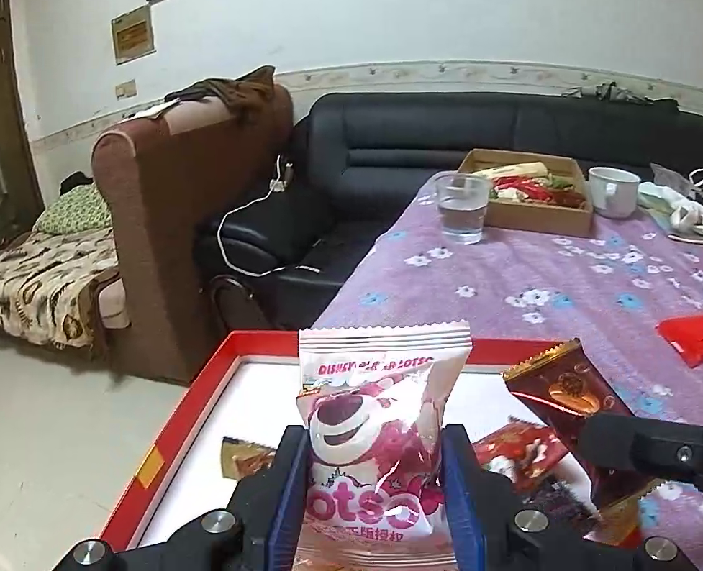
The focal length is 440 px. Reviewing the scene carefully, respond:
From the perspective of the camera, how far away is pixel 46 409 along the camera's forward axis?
1.421 meters

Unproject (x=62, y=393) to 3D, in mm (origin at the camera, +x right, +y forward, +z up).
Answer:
(-1191, 1500, -414)

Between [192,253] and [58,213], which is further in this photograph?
[58,213]

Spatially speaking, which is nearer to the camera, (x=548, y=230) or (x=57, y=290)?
(x=548, y=230)

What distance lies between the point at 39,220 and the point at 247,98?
166.4cm

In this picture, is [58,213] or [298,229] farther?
[58,213]

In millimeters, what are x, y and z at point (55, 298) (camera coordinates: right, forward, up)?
(-1149, 1446, -24)

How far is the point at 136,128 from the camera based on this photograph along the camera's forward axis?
3.550ft

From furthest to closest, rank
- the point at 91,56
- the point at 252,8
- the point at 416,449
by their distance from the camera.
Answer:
the point at 91,56 → the point at 252,8 → the point at 416,449

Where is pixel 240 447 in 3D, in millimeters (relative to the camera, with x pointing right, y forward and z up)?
(-57, 208, -81)

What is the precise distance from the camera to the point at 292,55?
1.812 meters

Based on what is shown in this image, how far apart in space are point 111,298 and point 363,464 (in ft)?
5.017

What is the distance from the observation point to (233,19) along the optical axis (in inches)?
70.40

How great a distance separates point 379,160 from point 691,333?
4.646 ft

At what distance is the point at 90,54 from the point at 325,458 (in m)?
2.900

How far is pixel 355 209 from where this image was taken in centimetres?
160.9

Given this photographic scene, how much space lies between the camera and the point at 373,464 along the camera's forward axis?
0.328 feet

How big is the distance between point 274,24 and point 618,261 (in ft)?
6.132

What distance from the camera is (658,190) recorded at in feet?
1.913

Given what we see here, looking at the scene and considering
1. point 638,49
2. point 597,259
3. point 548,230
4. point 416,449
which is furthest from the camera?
point 638,49

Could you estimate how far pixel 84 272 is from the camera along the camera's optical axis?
1.522 metres

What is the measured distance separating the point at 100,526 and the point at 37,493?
32.2 cm

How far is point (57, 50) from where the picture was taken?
2096mm
